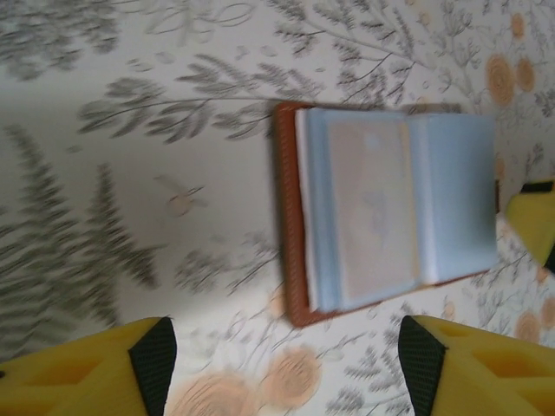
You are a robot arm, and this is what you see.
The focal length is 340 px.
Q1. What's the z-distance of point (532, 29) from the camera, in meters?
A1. 0.280

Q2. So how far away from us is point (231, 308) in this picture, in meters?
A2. 0.144

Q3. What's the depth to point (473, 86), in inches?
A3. 9.3

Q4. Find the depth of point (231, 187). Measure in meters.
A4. 0.145

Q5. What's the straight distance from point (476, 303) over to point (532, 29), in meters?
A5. 0.234

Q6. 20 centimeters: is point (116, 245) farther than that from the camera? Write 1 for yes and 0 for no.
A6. 0

